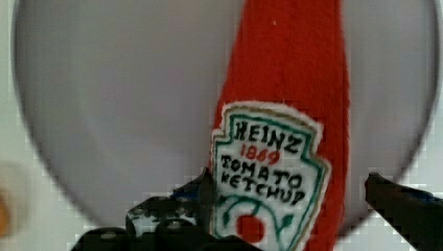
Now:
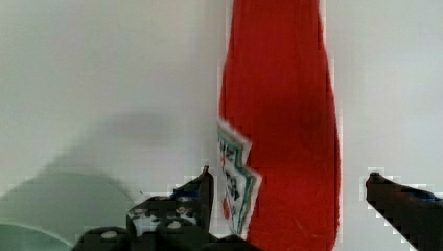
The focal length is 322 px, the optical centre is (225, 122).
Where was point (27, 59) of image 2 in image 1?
out of view
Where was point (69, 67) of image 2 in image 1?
out of view
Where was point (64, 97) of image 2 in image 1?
out of view
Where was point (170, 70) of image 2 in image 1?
out of view
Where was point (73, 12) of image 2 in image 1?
out of view
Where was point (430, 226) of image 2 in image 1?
on the gripper
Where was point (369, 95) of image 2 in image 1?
out of view
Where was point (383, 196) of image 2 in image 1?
on the gripper
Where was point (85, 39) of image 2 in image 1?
out of view
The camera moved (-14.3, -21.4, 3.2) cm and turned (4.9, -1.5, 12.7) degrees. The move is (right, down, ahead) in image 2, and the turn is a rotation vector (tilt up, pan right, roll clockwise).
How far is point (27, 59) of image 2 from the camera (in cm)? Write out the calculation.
In image 1: out of view, so can't triangulate
Depth by eye: about 19.6 cm
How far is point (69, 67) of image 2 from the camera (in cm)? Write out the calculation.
In image 1: out of view, so can't triangulate
Depth by eye: about 19.8 cm
